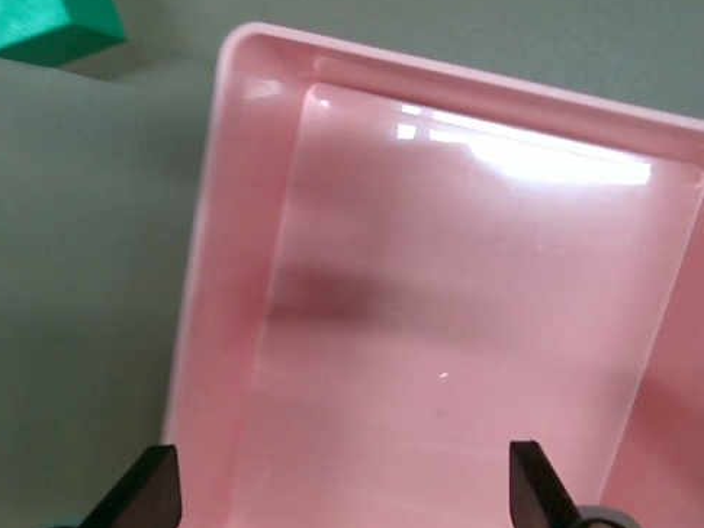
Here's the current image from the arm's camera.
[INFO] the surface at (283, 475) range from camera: 35.5 cm.
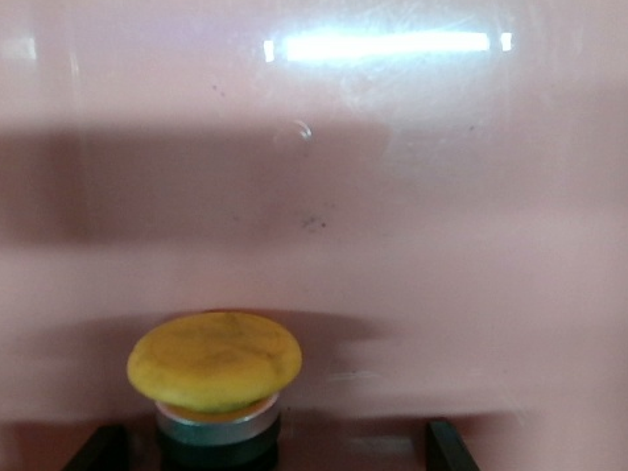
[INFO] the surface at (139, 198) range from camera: 12.8 cm.
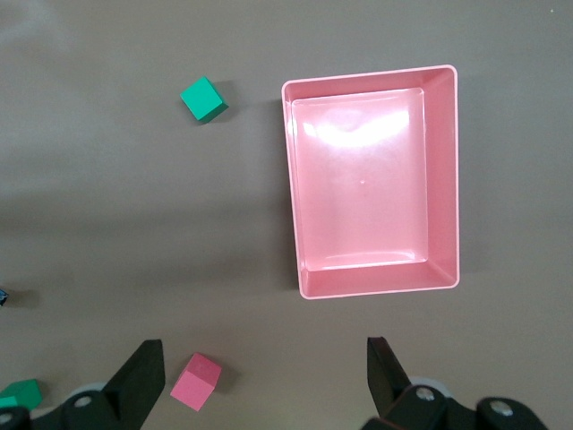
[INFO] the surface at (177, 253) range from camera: 62.9 cm.
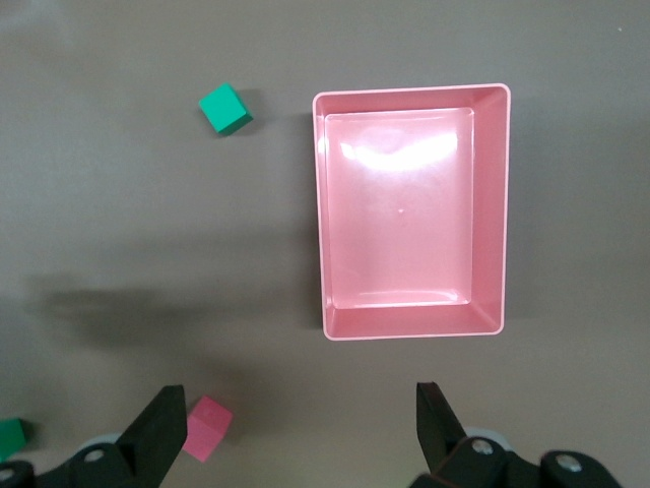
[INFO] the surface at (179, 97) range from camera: 57.9 cm.
